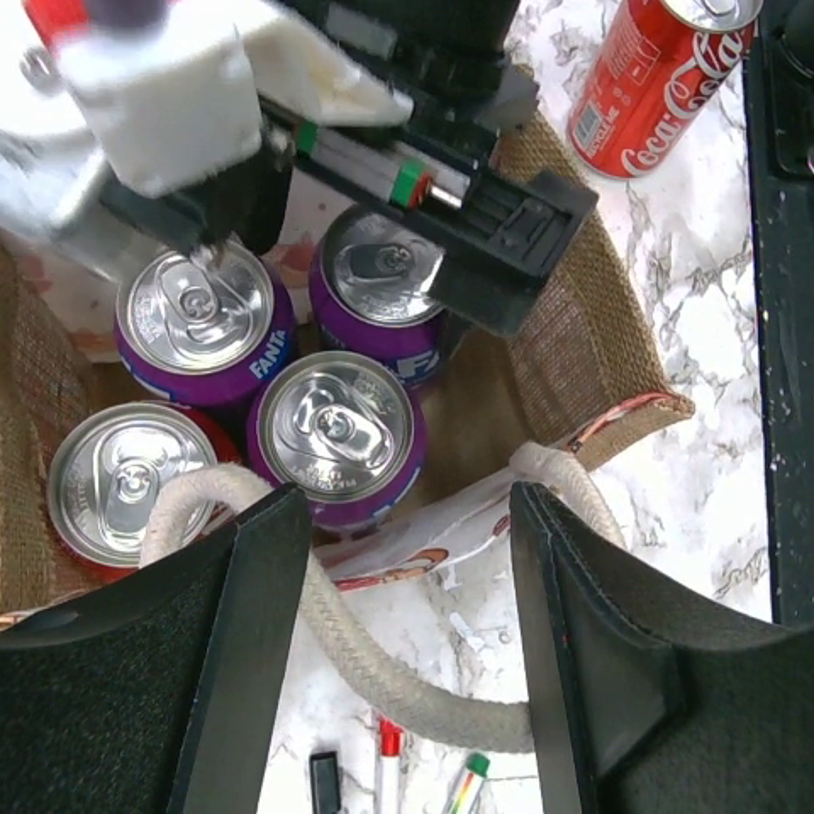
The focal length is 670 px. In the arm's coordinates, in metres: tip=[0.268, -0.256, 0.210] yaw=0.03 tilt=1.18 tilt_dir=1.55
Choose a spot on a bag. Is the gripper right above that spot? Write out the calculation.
Bag: at (575, 382)
Spot straight below the gripper: (388, 547)
Error right in the picture ≈ 0.068 m
Error up in the picture ≈ 0.059 m
Picture right, in the arm's axes = (cos(yaw), sin(yaw)) = (cos(0.03), sin(0.03)) = (1.000, 0.030)
Picture up, in the arm's axes = (-sin(yaw), cos(yaw)) = (-0.030, 1.000)
Move = error right · picture right + error up · picture up = 0.068 · (1.000, 0.030) + 0.059 · (-0.030, 1.000) = (0.066, 0.061) m
New position = tip + move = (0.268, -0.256) + (0.066, 0.061) = (0.334, -0.195) m
Length of the move = √(0.066² + 0.061²) = 0.090 m
Lined up (within 0.02 m)? 0.090 ≥ 0.02, so no
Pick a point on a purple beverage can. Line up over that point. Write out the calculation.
Purple beverage can: at (334, 428)
Spot straight below the gripper: (388, 547)
Error right in the picture ≈ -0.021 m
Error up in the picture ≈ 0.037 m
Picture right, in the arm's axes = (cos(yaw), sin(yaw)) = (cos(0.03), sin(0.03)) = (1.000, 0.030)
Picture up, in the arm's axes = (-sin(yaw), cos(yaw)) = (-0.030, 1.000)
Move = error right · picture right + error up · picture up = -0.021 · (1.000, 0.030) + 0.037 · (-0.030, 1.000) = (-0.022, 0.036) m
New position = tip + move = (0.268, -0.256) + (-0.022, 0.036) = (0.246, -0.220) m
Length of the move = √((-0.022)² + 0.036²) = 0.042 m
Lined up to begin with (within 0.02 m)? 0.042 ≥ 0.02, so no
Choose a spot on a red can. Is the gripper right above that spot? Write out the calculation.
Red can: at (669, 51)
Spot straight below the gripper: (388, 547)
Error right in the picture ≈ 0.127 m
Error up in the picture ≈ 0.226 m
Picture right, in the arm's axes = (cos(yaw), sin(yaw)) = (cos(0.03), sin(0.03)) = (1.000, 0.030)
Picture up, in the arm's axes = (-sin(yaw), cos(yaw)) = (-0.030, 1.000)
Move = error right · picture right + error up · picture up = 0.127 · (1.000, 0.030) + 0.226 · (-0.030, 1.000) = (0.120, 0.230) m
New position = tip + move = (0.268, -0.256) + (0.120, 0.230) = (0.388, -0.026) m
Length of the move = √(0.120² + 0.230²) = 0.259 m
Lined up (within 0.02 m)? 0.259 ≥ 0.02, so no
